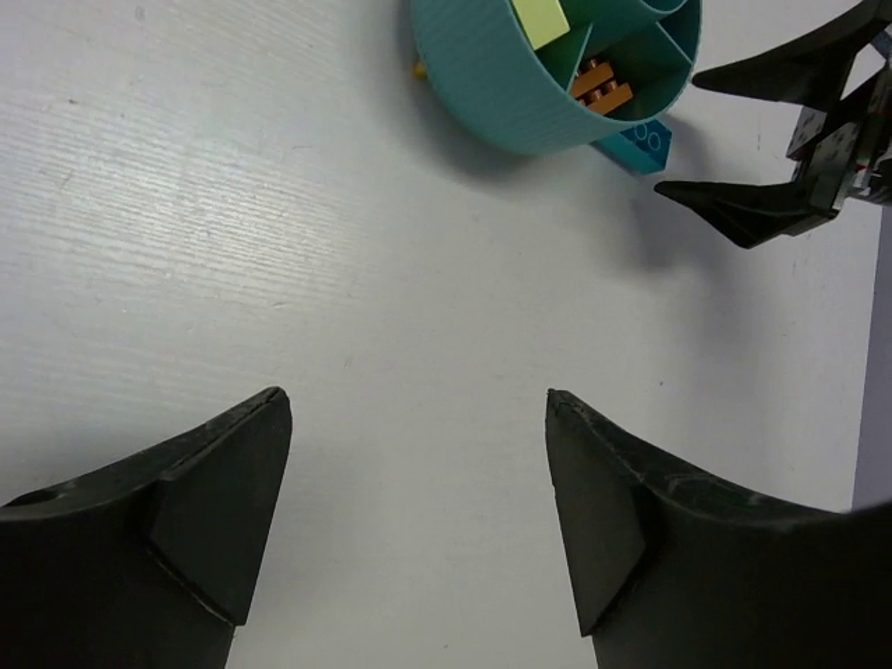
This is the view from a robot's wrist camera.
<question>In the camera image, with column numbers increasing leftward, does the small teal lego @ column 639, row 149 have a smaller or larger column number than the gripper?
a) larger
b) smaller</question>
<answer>b</answer>
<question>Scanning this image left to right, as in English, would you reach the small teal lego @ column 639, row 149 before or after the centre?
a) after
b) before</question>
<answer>a</answer>
